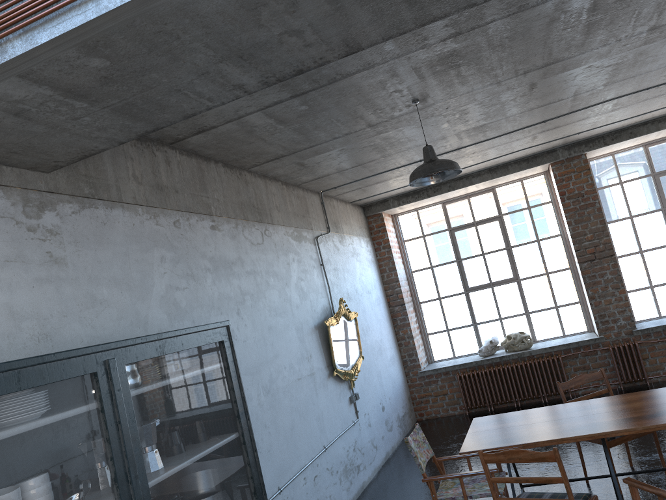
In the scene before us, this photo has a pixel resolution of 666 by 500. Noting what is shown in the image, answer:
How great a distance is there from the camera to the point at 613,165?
980cm

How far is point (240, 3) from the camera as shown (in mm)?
2236

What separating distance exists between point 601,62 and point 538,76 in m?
0.63

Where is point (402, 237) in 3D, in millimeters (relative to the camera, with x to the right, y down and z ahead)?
(1331, -241, 10979)

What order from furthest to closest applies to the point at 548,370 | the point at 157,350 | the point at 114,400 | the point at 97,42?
1. the point at 548,370
2. the point at 157,350
3. the point at 114,400
4. the point at 97,42

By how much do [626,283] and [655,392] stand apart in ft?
17.6

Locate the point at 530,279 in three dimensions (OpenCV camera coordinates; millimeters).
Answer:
(3497, 524, 10217)

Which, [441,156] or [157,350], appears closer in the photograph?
[157,350]

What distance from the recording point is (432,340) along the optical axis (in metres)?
10.8

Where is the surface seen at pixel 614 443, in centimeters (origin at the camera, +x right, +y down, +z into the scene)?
(256, 176, 526)

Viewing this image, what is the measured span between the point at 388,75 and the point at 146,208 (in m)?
2.16

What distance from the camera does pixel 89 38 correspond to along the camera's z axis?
222cm

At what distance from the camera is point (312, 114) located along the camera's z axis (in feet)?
16.6

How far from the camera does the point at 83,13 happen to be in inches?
83.5

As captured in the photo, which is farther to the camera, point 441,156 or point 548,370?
point 548,370

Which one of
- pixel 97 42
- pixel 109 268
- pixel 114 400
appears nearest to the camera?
pixel 97 42

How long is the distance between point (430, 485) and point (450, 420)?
4907 millimetres

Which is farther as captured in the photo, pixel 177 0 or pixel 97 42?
pixel 97 42

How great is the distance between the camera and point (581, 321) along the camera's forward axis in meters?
9.93

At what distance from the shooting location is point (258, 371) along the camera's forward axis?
5.38 meters

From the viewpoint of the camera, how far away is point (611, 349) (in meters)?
8.85

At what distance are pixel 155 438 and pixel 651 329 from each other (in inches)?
321

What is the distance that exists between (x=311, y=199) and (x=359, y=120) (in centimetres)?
257
